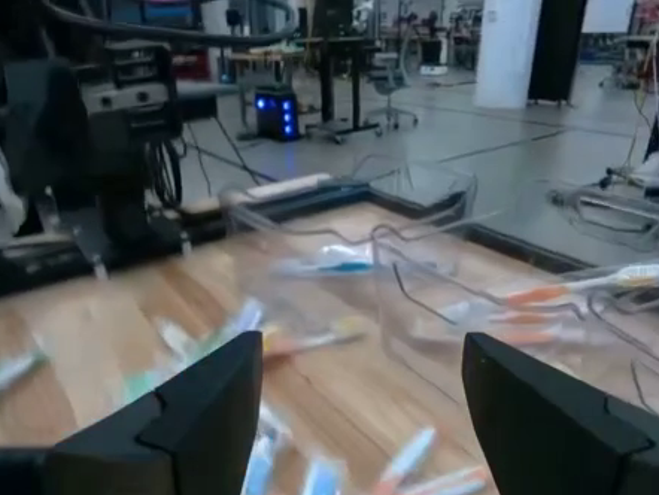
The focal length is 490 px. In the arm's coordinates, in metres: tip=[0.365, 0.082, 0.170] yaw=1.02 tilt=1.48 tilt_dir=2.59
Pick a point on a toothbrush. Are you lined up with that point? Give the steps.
Toothbrush: pixel (634, 276)
Going straight down, the gripper lands: below the image
Gap right in the image ≈ 0.213 m
Gap up in the image ≈ 0.221 m
Image right, in the arm's axes = (cos(yaw), sin(yaw)) = (cos(1.02), sin(1.02)) = (0.523, 0.852)
Image up, in the arm's axes = (-sin(yaw), cos(yaw)) = (-0.852, 0.523)
Move = gap right * image right + gap up * image up = 0.213 * (0.523, 0.852) + 0.221 * (-0.852, 0.523) = (-0.077, 0.297) m
New position = tip + move = (0.365, 0.082) + (-0.077, 0.297) = (0.288, 0.379) m
Length of the move = sqrt((-0.077)^2 + 0.297^2) = 0.307 m
Lined up (within 0.02 m)? 0.307 >= 0.02, so no
